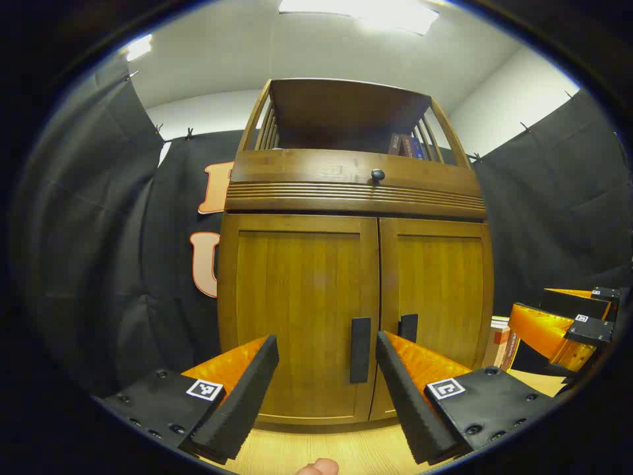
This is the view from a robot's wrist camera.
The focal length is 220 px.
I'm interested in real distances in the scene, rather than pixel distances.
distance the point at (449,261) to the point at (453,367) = 30.9 centimetres
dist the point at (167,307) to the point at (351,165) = 102.0 centimetres
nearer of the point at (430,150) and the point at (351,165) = the point at (351,165)
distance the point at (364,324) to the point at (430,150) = 68.0 centimetres
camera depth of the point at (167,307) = 76.8 centimetres
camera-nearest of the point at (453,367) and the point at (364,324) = the point at (453,367)
